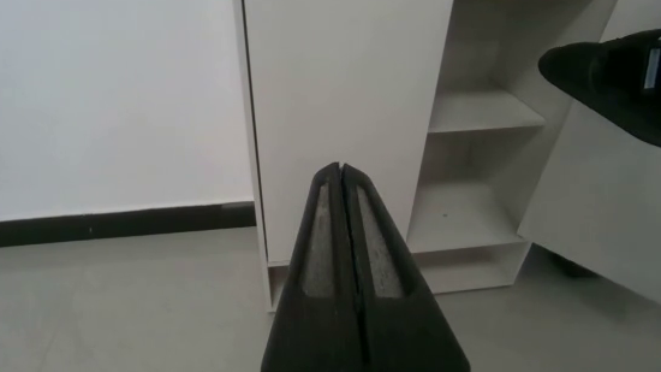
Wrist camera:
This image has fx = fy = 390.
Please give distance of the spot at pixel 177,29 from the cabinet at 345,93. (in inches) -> 12.6
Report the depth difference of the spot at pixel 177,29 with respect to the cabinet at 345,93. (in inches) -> 5.6
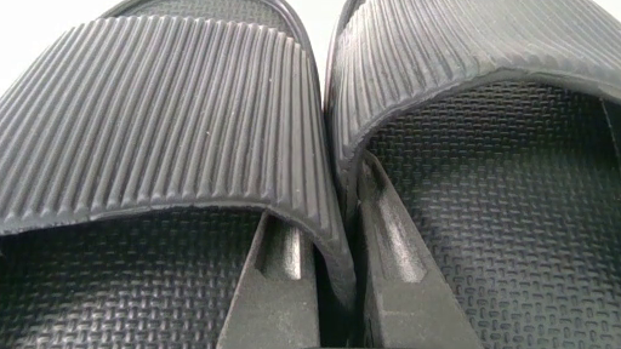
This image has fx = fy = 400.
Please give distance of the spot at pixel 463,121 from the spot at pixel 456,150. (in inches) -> 0.5
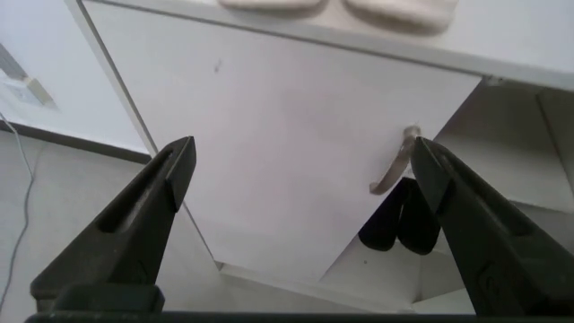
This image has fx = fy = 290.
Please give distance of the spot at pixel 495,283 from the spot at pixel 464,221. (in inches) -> 0.8
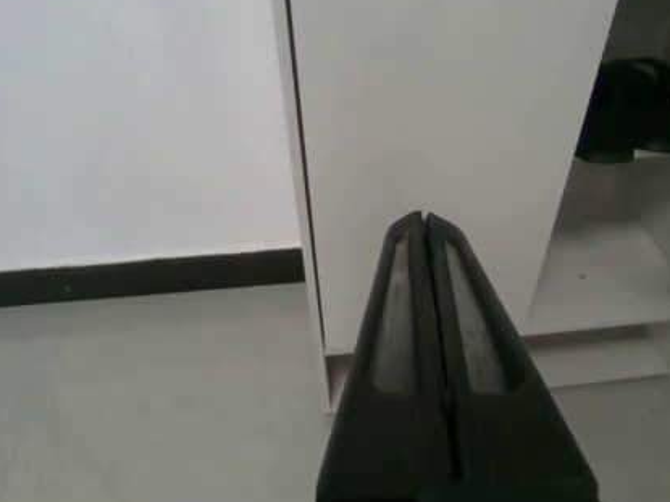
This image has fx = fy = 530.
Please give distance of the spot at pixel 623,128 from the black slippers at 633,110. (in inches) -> 1.3
